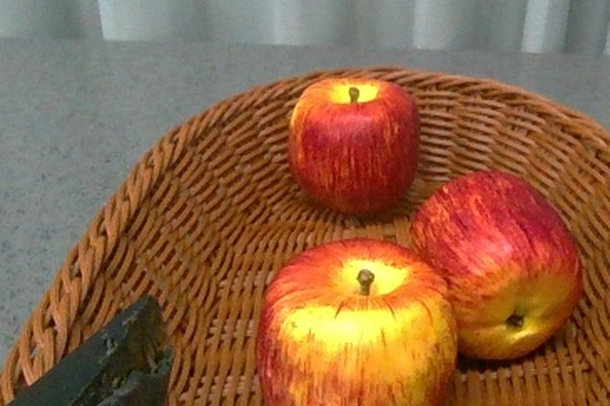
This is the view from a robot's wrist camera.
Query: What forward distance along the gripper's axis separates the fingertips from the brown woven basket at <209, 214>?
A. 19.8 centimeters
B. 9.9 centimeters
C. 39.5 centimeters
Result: A. 19.8 centimeters
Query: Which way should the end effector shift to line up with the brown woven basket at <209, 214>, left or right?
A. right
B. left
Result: B. left
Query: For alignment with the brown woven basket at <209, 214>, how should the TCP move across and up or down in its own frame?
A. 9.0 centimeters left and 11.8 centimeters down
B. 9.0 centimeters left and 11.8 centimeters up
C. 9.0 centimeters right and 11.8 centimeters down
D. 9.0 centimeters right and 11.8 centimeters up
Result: A. 9.0 centimeters left and 11.8 centimeters down
